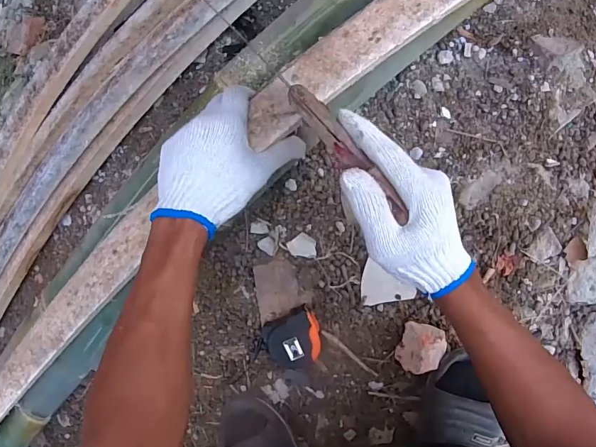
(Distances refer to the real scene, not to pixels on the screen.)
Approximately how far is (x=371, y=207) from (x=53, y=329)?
411mm

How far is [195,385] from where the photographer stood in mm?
589

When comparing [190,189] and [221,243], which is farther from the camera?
[221,243]

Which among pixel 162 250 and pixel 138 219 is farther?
pixel 138 219

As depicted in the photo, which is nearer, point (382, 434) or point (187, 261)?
point (187, 261)

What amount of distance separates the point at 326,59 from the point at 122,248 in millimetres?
279

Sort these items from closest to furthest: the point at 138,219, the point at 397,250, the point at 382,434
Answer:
the point at 397,250, the point at 138,219, the point at 382,434

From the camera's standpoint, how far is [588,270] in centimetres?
45.4

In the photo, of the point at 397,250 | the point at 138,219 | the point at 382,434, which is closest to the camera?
the point at 397,250

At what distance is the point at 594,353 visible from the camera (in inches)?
18.15

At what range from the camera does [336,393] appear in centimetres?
55.6

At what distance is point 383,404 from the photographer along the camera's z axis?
54.3 cm

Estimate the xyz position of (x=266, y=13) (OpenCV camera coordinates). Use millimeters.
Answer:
(-47, -292, 557)

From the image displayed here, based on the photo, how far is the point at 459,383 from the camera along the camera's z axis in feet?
1.604

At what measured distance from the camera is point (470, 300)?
1.120 feet

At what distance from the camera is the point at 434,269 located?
1.109ft

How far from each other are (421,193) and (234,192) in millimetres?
158

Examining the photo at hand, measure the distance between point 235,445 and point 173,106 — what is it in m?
0.475

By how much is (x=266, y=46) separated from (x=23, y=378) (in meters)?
0.528

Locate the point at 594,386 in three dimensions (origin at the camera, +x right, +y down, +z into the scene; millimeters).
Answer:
(403, 215, 463)

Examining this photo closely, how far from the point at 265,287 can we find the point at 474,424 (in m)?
0.317

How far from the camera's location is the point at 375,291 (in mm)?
532

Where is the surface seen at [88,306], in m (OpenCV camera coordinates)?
(-0.243, 0.089, 0.455)
